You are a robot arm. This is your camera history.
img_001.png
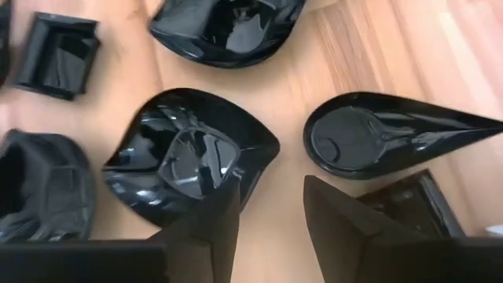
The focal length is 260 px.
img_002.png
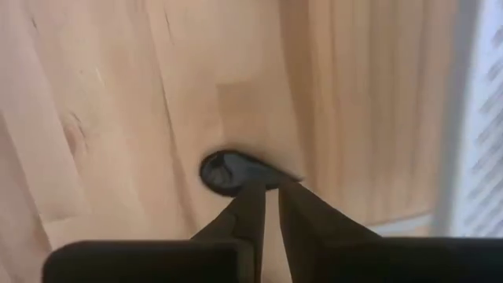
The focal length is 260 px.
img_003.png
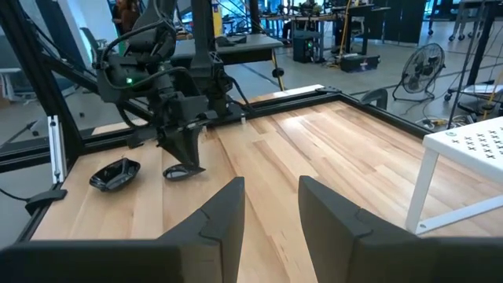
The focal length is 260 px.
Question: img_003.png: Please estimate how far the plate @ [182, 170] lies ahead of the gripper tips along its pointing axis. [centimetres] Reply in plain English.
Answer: The fingertips would come level with the plate @ [182, 170] after a forward move of 34.0 cm.

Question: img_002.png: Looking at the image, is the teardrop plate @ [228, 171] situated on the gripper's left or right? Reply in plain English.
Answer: The lateral correction needed for the teardrop plate @ [228, 171] is to the left.

